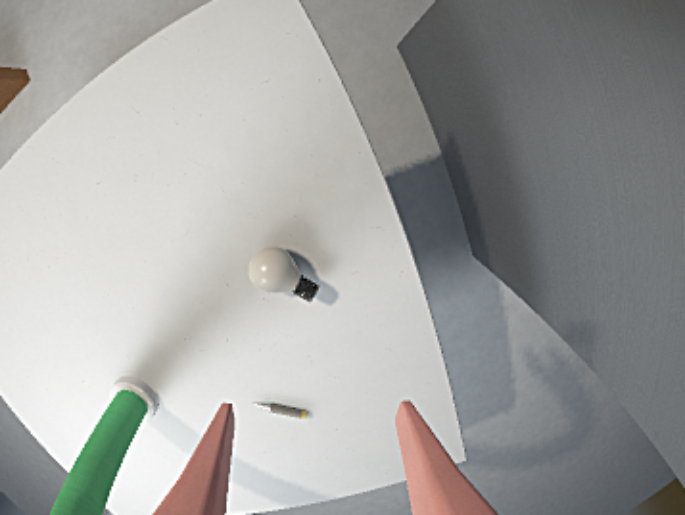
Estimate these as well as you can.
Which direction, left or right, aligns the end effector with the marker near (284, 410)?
Left.
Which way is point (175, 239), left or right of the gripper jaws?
Left.
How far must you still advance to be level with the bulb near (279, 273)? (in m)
0.257 m.
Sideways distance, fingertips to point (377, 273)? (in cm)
Right 9.7 cm.
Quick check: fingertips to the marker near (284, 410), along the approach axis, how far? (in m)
0.260 m.
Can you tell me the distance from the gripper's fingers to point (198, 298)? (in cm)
37.0 cm.
